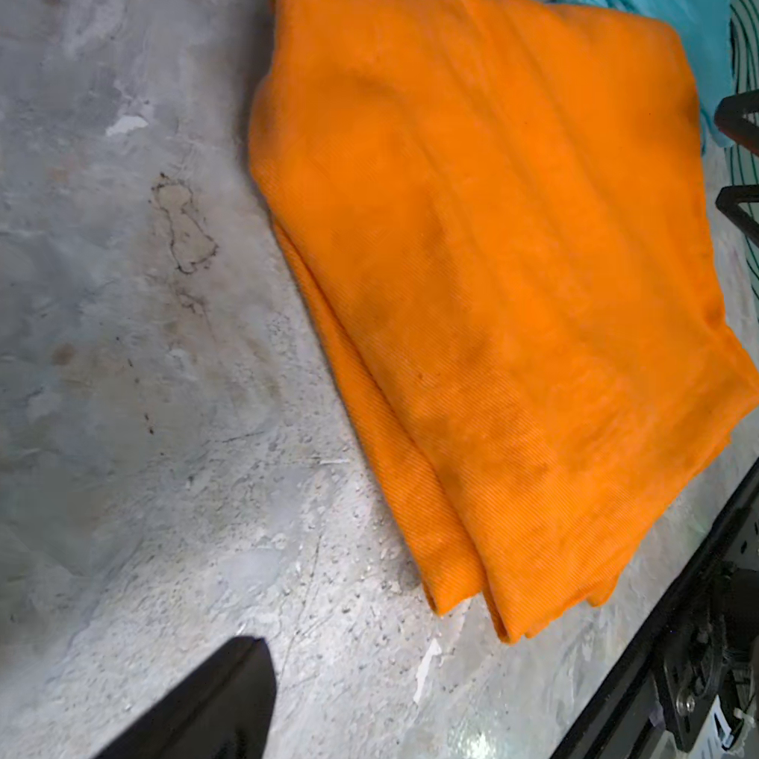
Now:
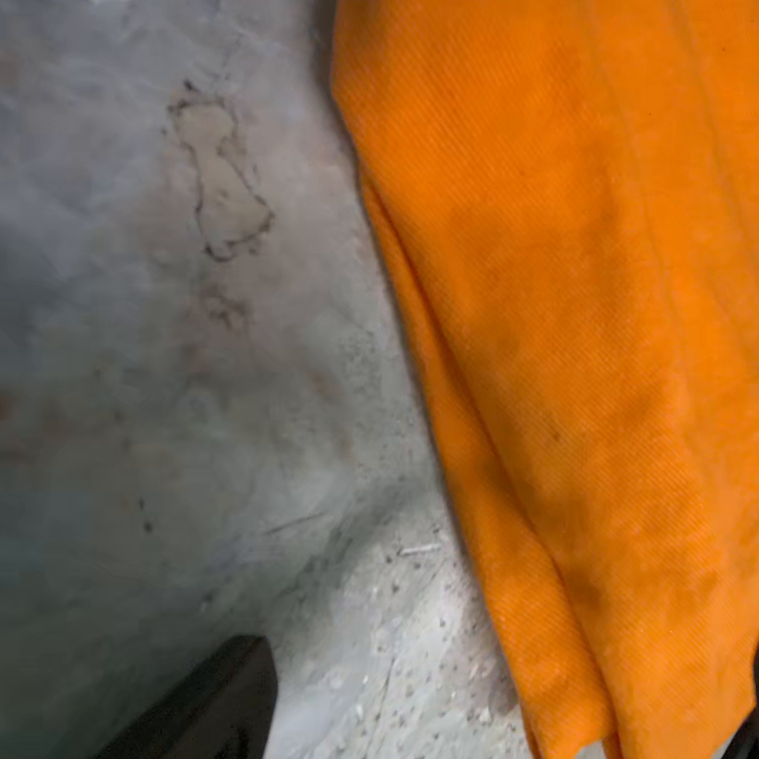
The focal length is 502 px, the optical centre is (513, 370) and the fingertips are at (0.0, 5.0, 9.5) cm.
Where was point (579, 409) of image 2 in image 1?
[434, 357]
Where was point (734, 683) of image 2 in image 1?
[576, 548]
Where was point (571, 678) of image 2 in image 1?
[450, 543]
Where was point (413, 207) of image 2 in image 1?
[307, 236]
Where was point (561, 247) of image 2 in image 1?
[409, 254]
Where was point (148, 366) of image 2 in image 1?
[147, 334]
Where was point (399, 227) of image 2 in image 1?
[300, 249]
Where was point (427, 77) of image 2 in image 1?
[306, 159]
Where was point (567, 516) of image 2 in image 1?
[433, 427]
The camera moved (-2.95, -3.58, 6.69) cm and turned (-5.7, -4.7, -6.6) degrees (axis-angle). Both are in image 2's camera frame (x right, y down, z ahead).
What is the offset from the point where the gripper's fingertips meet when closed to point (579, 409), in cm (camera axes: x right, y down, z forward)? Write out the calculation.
Same point in image 1: (434, 357)
Lens distortion: small
Without the rotation = (434, 357) rotated by (5.7, 4.7, 6.6) degrees = (480, 301)
Shift in y = 301 − 409 = -108 px
Pixels from centre = 301 − 370 = -69 px
Depth = (focal length × move down − pixels from centre × move ahead) ÷ shift = (502 × (-3.58) − (-69) × 6.69) ÷ (-108) = (-1797.16 − (-461.61)) ÷ (-108) = -1335.55 ÷ (-108) = 12.4 cm
Right of the camera = (x − centre x) × depth ÷ focal length = (579 − 513) × 12.4 ÷ 502 = 1.6 cm
Down from the camera = (y − centre y) × depth ÷ focal length = (409 − 370) × 12.4 ÷ 502 = 1.0 cm
From the fingertips = (right, down, depth) − fingertips = (1.6, 1.0, 12.4) − (0.0, 5.0, 9.5) = (1.6, -4.0, 2.9) cm
Between the fingers? no
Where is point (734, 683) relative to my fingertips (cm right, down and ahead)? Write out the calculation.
Same point in image 1: (576, 548)
Lens distortion: small
Without the rotation = (576, 548) rotated by (5.7, 4.7, 6.6) degrees = (598, 504)
Shift in y = 504 − 683 = -179 px
Pixels from centre = 504 − 370 = 134 px
Depth = (focal length × move down − pixels from centre × move ahead) ÷ shift = (502 × (-3.58) − 134 × 6.69) ÷ (-179) = (-1797.16 − 896.46) ÷ (-179) = -2693.62 ÷ (-179) = 15.0 cm
Right of the camera ≈ 6.7 cm
Down from the camera ≈ 8.7 cm
From the fingertips = (right, down, depth) − fingertips = (6.7, 8.7, 15.0) − (0.0, 5.0, 9.5) = (6.7, 3.7, 5.5) cm
Between the fingers? no
